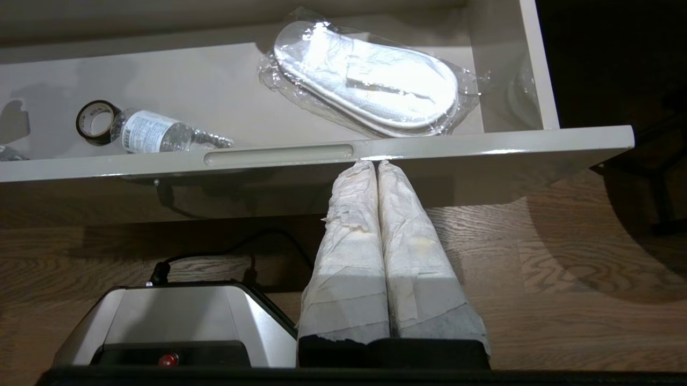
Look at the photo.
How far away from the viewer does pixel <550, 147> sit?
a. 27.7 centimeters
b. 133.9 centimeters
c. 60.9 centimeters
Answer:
a.
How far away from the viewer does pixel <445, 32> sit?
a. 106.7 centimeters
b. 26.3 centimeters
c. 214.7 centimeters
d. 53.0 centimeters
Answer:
d.
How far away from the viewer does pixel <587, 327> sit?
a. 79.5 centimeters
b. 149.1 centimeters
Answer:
a.
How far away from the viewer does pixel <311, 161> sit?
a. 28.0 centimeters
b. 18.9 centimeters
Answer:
a.
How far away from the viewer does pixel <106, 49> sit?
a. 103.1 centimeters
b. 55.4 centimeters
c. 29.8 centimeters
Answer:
b.
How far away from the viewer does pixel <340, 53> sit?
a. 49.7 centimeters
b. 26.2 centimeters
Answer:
a.
